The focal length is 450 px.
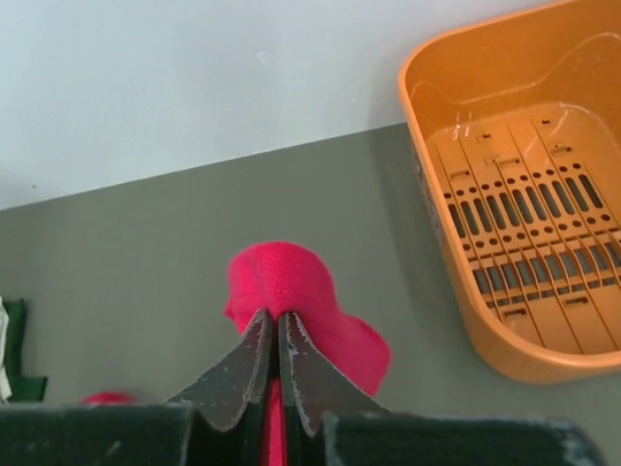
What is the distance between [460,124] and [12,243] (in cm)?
72.4

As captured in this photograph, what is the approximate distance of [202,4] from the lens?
0.499 metres

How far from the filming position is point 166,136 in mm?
663

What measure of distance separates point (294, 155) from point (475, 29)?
0.294 metres

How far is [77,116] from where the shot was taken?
0.613 metres

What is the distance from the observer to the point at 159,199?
70.4 cm

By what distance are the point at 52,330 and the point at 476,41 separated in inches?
26.49

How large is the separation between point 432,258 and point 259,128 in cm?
31.1

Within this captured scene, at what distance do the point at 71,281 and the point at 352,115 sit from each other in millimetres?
487

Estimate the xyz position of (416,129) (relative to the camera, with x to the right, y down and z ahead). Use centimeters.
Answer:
(10.6, -10.3, 45.9)

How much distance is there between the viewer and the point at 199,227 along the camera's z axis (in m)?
0.662

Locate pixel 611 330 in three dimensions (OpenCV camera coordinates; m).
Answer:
(0.309, 0.101, 0.471)

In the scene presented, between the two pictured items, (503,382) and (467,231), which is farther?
(467,231)

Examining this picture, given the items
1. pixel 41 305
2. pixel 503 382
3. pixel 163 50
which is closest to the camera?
pixel 503 382

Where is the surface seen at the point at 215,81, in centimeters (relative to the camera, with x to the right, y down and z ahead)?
(-12.4, -19.7, 58.9)

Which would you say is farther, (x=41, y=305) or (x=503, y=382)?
(x=41, y=305)

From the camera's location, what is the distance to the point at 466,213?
57.2 cm

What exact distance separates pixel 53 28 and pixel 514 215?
1.905 feet

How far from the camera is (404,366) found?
0.511m

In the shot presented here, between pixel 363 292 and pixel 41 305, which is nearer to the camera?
pixel 363 292

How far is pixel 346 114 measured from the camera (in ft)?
2.184

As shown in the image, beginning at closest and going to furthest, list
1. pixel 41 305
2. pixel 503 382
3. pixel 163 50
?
pixel 503 382 < pixel 163 50 < pixel 41 305

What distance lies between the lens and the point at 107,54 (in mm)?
537
